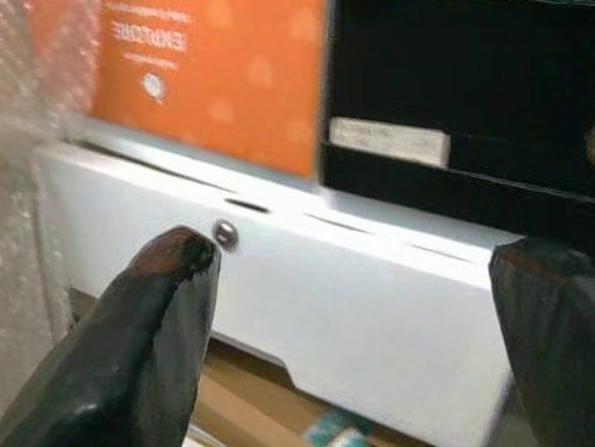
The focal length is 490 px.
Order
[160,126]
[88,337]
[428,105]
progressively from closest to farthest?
1. [88,337]
2. [428,105]
3. [160,126]

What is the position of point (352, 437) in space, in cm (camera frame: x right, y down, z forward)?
(4.9, 18.9, 42.3)

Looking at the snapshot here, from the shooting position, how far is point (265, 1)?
27.6 centimetres

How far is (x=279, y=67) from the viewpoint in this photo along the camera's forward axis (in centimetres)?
28.7

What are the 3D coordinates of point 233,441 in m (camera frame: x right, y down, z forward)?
(-0.060, 0.205, 0.455)

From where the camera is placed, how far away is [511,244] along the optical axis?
94 mm

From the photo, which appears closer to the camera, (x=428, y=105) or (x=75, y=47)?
(x=428, y=105)

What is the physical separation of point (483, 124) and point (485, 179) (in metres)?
0.028

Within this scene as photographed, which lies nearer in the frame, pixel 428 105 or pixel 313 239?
pixel 428 105

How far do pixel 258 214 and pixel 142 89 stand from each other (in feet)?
0.409

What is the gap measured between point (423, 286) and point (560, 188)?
0.284ft

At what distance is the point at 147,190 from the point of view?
1.154 feet

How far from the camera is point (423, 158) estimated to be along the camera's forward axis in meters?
0.257

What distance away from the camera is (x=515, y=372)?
0.088 meters

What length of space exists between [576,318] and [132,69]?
339 millimetres

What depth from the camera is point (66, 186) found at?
0.383 m

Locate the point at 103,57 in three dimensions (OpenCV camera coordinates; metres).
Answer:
(-0.136, -0.116, 0.349)

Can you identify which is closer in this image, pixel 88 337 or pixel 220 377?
pixel 88 337

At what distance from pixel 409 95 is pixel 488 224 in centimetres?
7.9

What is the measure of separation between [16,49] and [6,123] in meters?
0.050

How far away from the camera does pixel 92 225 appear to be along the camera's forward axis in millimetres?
386

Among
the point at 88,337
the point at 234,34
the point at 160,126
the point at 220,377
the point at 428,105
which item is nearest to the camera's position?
the point at 88,337

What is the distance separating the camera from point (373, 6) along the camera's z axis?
241 mm
